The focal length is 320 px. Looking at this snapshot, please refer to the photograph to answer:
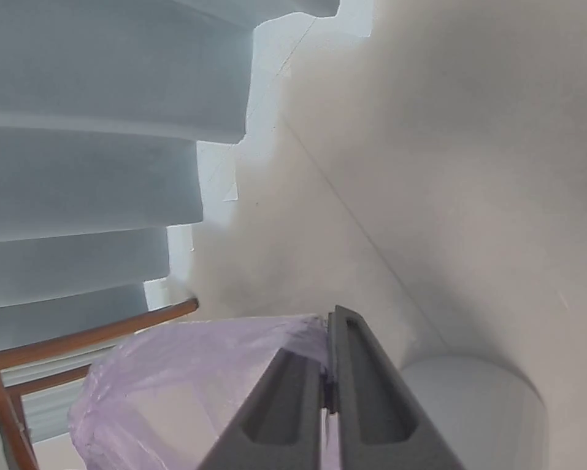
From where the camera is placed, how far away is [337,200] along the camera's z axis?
0.361m

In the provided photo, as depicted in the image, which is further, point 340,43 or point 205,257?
point 205,257

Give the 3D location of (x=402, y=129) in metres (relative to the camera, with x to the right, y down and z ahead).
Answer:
(0.108, -0.102, 0.290)

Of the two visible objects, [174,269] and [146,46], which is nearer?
[146,46]

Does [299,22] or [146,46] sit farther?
[299,22]

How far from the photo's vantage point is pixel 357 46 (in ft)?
0.989

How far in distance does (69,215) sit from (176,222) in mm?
162

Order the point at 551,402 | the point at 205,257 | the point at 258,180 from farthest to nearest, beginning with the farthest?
1. the point at 205,257
2. the point at 258,180
3. the point at 551,402

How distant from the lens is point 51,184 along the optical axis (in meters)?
0.337

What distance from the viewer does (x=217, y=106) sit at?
14.06 inches

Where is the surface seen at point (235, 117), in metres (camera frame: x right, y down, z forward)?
(-0.076, -0.147, 0.383)

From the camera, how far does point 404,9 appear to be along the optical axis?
10.05 inches

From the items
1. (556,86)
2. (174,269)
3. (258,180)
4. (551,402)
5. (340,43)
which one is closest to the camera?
(556,86)

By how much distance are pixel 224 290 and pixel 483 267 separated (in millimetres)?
419

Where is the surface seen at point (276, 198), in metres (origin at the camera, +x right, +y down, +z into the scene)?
(-0.023, -0.048, 0.428)

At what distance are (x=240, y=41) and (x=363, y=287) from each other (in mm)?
332

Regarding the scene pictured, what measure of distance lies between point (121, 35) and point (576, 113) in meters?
0.419

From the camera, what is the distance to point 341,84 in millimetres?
326

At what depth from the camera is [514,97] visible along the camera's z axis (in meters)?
0.211

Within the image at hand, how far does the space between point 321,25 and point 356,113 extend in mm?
127

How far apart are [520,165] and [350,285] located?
0.225 m

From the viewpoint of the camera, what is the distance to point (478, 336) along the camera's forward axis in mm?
279

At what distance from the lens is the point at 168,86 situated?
0.304m
